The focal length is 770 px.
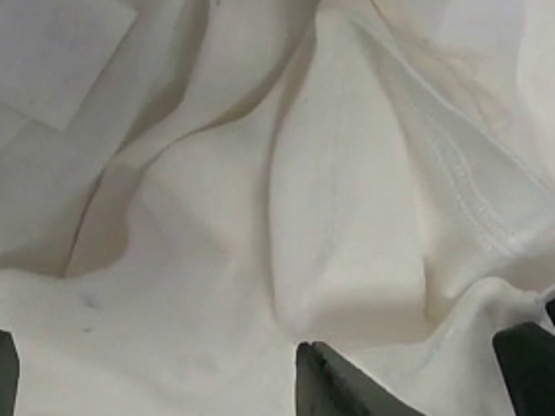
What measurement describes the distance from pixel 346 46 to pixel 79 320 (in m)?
0.09

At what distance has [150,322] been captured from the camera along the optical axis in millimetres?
207

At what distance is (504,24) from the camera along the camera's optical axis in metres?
0.19

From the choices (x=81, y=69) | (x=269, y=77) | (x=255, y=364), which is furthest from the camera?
(x=255, y=364)

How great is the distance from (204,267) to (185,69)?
58 millimetres

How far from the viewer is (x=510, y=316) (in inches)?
9.72

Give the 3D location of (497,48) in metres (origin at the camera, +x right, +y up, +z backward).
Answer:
(0.050, 0.037, -0.190)

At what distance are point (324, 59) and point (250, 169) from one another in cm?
4.0

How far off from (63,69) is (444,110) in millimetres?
84

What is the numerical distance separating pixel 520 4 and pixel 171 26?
0.276 ft

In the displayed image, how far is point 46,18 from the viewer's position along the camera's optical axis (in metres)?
0.16

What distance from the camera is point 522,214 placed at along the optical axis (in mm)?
206

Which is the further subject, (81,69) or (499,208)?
(499,208)

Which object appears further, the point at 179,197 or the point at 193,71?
the point at 179,197

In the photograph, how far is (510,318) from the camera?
24.8cm

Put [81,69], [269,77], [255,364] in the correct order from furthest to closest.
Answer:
[255,364], [269,77], [81,69]

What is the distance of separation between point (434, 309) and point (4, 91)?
134 millimetres

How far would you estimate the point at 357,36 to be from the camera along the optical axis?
0.563 feet

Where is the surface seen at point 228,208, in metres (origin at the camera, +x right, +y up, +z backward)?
(-0.013, 0.000, -0.208)

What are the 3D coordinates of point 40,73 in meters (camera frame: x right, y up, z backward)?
(-0.051, 0.029, -0.162)

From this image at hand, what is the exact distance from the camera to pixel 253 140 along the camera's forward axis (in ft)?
0.65

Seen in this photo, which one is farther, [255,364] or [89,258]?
[255,364]

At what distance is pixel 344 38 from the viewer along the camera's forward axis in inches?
6.75
